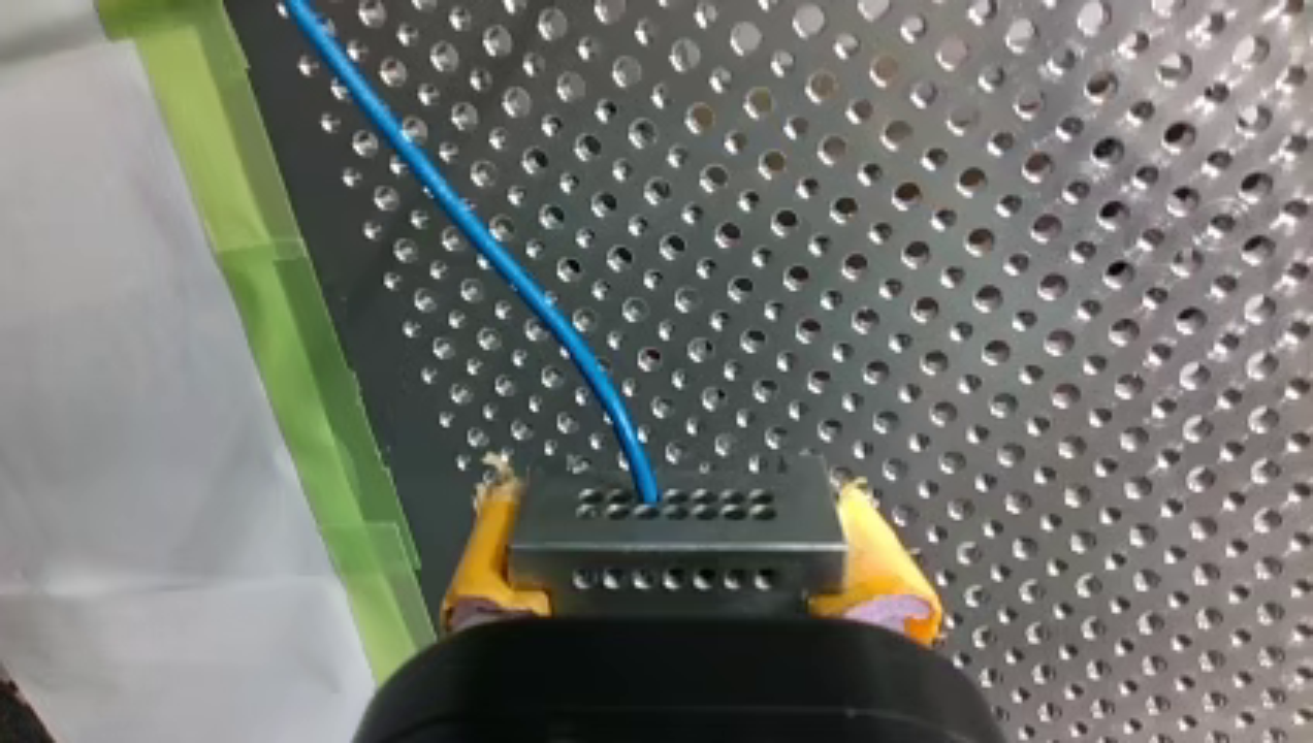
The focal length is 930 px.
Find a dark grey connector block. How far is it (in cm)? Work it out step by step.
Position in the image: (676, 555)
Opposite edges: (512, 537), (843, 537)
Span in the image = 843 - 512 = 331 px
True span ≈ 3.9 cm
Depth = focal length * true span / span in the image = 930 * 3.9 / 331 = 11.0 cm
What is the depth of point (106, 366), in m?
0.41
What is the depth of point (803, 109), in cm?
30.1
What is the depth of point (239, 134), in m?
0.34
